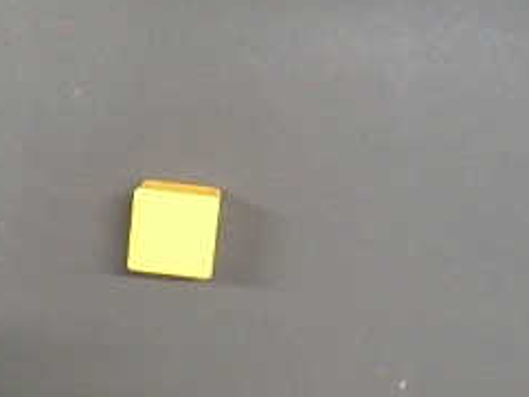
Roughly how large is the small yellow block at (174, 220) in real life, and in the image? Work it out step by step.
Physical size ≈ 5.6 cm
Edge pixels: (169, 276), (179, 182)
Size in pixels = √((179 - 169)² + (276 - 182)²) = 95 px
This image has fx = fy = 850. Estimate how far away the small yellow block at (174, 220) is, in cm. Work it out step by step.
Depth = focal length × physical size / size in pixels = 850 × 5.6 / 95 = 50.1 cm
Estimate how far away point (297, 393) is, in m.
0.570
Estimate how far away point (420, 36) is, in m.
0.520
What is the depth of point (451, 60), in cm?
52.3
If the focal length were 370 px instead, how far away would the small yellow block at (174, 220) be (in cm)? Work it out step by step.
Depth = focal length × physical size / size in pixels = 370 × 5.6 / 95 = 21.8 cm
